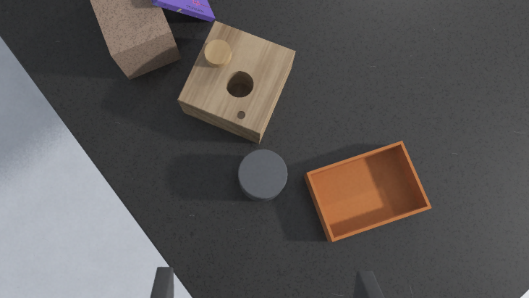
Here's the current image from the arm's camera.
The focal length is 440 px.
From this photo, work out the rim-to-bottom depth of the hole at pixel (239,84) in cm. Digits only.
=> 3.7
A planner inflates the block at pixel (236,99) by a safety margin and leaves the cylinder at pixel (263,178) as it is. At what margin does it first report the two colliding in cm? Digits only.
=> 1.2
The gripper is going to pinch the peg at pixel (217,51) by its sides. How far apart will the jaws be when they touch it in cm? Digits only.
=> 2.4
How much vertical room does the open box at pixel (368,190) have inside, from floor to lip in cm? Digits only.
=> 1.9
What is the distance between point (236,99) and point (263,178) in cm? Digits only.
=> 7.3
